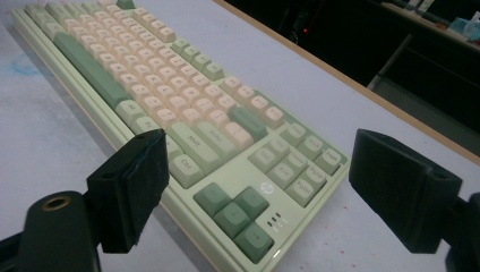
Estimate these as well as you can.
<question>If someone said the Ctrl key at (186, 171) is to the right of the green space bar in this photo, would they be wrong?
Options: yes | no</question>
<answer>no</answer>
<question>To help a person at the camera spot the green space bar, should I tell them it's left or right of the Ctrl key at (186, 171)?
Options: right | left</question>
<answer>left</answer>
